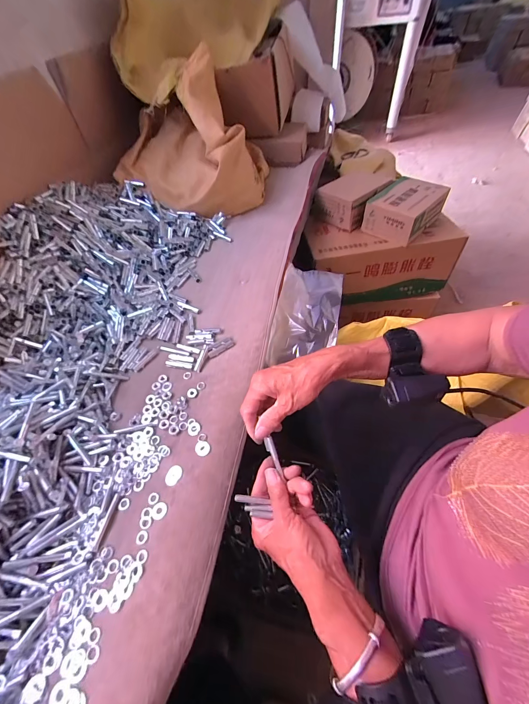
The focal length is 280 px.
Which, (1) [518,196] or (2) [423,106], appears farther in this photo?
(2) [423,106]

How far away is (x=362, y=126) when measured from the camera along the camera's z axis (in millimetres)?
1813

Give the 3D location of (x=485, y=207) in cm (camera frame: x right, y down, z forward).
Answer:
(100.0, -65.6, 127.8)

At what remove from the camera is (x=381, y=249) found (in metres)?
0.695

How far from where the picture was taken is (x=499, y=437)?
27.0 centimetres

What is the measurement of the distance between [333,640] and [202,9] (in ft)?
3.757

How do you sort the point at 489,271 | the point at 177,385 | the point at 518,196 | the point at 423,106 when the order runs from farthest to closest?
the point at 423,106 → the point at 518,196 → the point at 489,271 → the point at 177,385

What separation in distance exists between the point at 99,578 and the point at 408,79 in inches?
95.12

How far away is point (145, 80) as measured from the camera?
0.629 m

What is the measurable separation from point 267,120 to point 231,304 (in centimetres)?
54.5

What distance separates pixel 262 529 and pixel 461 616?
182 millimetres

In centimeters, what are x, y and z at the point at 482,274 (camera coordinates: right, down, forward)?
(82.9, -29.4, 107.5)

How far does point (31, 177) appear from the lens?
0.654 meters

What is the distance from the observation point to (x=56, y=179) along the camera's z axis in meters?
0.675

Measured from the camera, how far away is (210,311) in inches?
19.94

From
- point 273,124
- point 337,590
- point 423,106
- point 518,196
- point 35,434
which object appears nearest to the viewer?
point 337,590

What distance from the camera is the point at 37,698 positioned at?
243mm

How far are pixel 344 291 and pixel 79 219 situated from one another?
625 mm

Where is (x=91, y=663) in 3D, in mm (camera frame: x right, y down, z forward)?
(-156, 281, 254)

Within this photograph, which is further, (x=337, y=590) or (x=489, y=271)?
(x=489, y=271)

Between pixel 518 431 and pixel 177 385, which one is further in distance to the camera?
pixel 177 385

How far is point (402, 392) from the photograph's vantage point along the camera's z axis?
0.991ft

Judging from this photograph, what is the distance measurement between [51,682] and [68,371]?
33.0 centimetres
